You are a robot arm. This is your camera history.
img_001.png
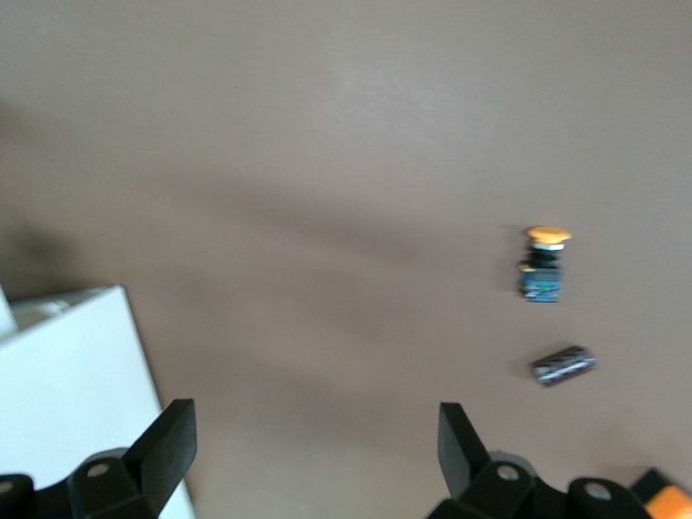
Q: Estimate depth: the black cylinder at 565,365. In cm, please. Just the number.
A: 48.5
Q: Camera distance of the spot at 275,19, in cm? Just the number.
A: 42.8
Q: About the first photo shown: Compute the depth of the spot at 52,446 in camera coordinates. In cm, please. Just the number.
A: 38.1
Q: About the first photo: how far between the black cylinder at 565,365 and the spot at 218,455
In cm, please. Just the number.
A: 46.0
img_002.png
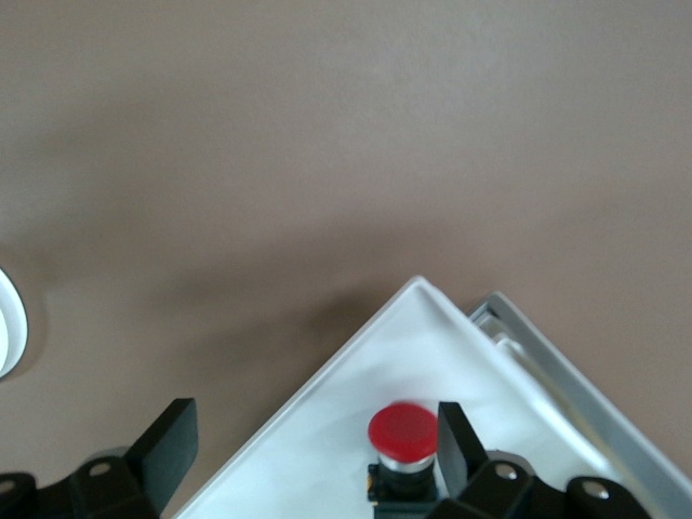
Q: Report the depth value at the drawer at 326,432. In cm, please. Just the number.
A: 26.4
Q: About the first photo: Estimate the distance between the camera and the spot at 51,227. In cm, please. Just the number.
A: 49.8
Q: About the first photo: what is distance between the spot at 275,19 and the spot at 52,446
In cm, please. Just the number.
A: 46.7
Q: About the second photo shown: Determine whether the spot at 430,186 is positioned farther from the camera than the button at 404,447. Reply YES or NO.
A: YES.
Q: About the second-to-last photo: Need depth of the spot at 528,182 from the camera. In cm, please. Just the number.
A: 45.5
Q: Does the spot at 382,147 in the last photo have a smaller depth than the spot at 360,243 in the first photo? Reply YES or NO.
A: YES.
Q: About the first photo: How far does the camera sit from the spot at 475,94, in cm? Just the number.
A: 43.6
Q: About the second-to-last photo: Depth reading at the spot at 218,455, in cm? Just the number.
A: 56.7
